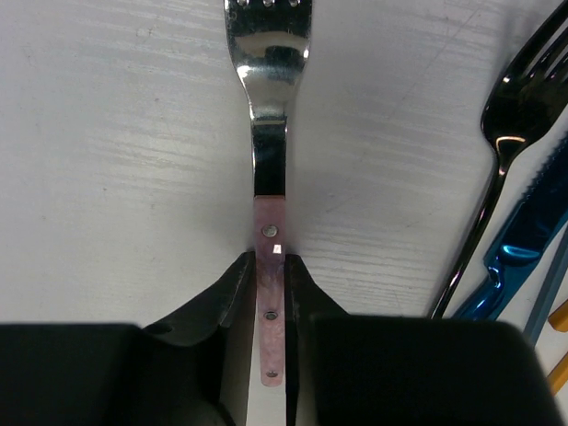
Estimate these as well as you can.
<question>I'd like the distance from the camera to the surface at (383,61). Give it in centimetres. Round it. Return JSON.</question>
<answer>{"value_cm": 11}</answer>
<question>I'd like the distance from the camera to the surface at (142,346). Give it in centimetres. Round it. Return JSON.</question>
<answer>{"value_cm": 4}</answer>
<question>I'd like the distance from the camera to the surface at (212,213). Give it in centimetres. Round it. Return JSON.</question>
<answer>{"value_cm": 14}</answer>
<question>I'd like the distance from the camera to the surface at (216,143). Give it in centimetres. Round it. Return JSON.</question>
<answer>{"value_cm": 12}</answer>
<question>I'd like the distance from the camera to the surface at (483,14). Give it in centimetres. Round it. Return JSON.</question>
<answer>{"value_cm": 10}</answer>
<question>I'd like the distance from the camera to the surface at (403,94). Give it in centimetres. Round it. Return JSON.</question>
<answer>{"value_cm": 11}</answer>
